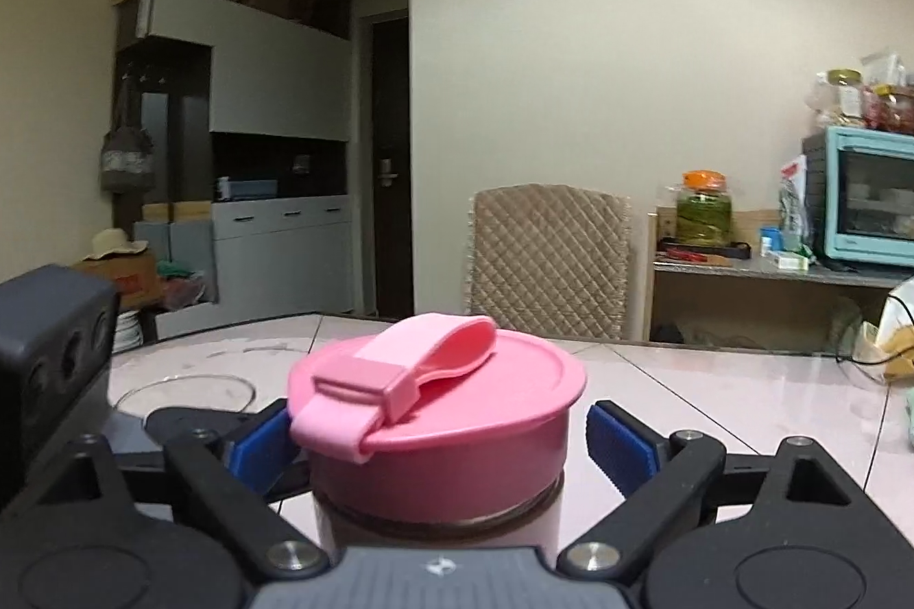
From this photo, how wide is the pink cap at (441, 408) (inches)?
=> Close to 3in.
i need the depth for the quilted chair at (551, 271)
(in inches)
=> 50in.
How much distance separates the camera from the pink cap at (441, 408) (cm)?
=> Around 12cm.
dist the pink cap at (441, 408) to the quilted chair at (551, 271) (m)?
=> Looks like 1.19m.
